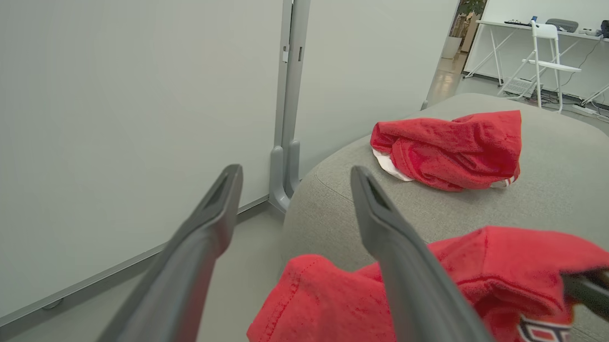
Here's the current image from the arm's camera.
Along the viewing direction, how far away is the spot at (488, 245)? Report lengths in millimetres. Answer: ~111 mm
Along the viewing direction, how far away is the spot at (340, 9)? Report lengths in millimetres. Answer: ~692 mm
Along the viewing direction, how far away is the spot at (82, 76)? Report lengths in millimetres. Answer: ~369 mm
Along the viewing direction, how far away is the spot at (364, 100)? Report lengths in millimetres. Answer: ~985 mm
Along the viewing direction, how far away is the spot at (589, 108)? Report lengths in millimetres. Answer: ~2984 mm
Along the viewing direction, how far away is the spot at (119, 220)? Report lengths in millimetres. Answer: ~510 mm
